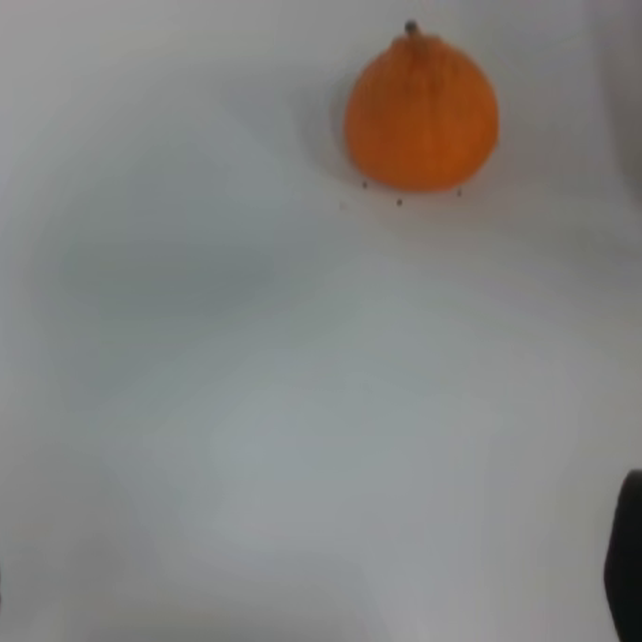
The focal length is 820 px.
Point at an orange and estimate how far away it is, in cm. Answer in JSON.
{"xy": [423, 112], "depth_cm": 41.4}
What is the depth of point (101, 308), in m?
0.452
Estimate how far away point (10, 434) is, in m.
0.421
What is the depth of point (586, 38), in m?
0.518
